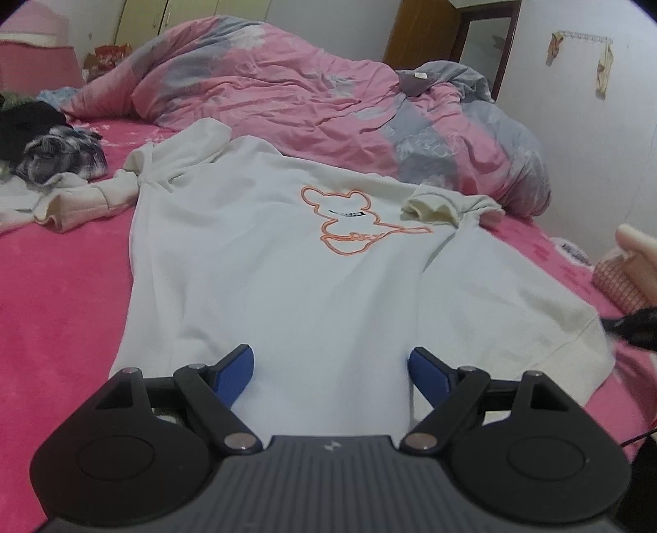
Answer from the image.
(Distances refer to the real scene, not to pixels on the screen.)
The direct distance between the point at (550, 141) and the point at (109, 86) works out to 2.076 metres.
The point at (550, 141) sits 1.286 metres from the camera.
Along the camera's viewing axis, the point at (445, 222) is 0.405 metres out.
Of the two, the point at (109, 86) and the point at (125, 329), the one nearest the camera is the point at (125, 329).
